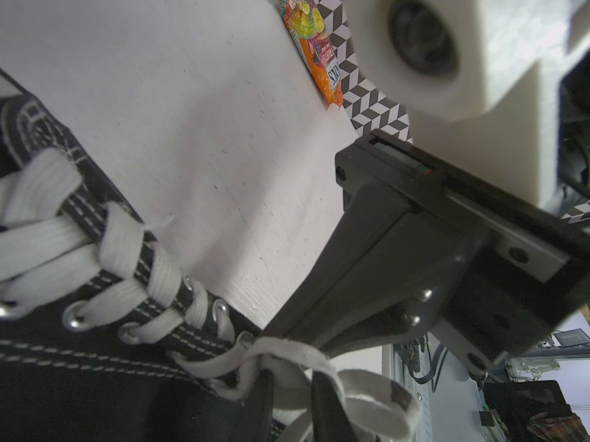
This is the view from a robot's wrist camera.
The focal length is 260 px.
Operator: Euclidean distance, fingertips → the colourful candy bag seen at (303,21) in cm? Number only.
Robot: 39.8
